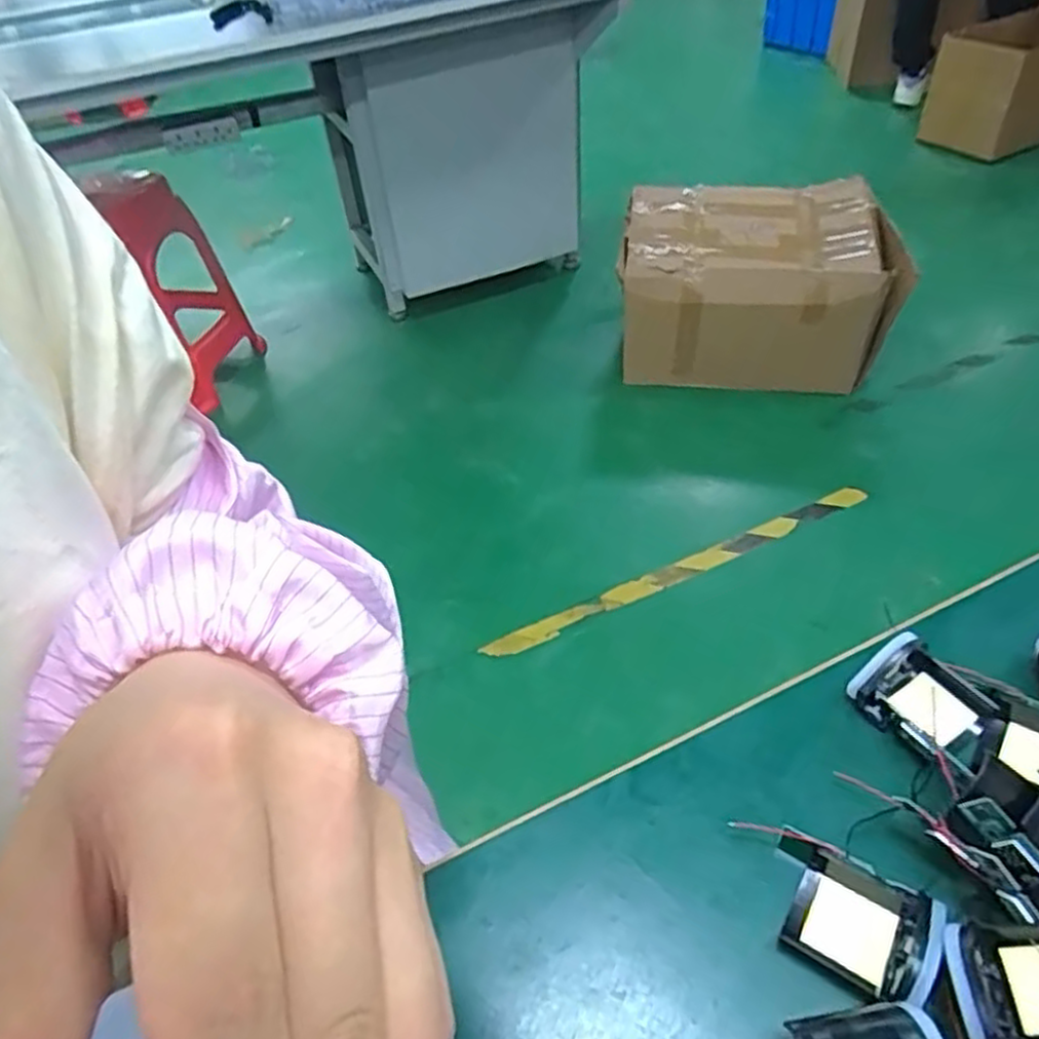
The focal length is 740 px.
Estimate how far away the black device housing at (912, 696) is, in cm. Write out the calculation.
Endpoints: (870, 658), (982, 759)
Real size ≈ 5.9 cm
Size in the image = √((982 - 870)² + (759 - 658)²) = 151 px
Distance from the camera = focal length × real size / size in the image = 740 × 5.9 / 151 = 28.9 cm
